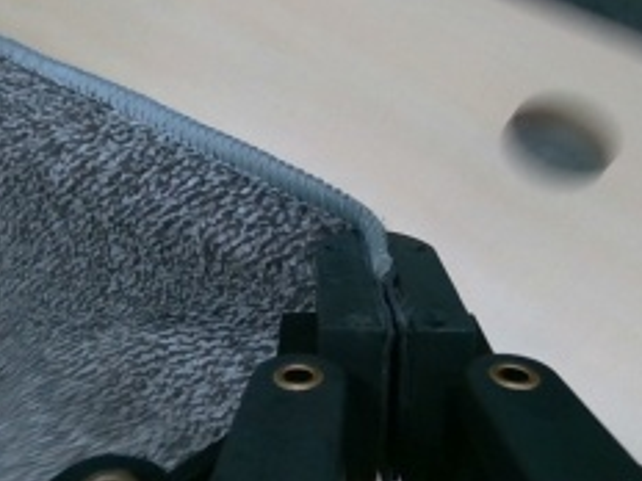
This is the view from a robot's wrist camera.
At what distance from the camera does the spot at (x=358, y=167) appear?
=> About 26.8 cm.
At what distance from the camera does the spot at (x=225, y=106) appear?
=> About 28.6 cm.
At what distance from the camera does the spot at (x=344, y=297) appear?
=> About 8.7 cm.
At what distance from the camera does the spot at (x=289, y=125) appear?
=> About 28.1 cm.
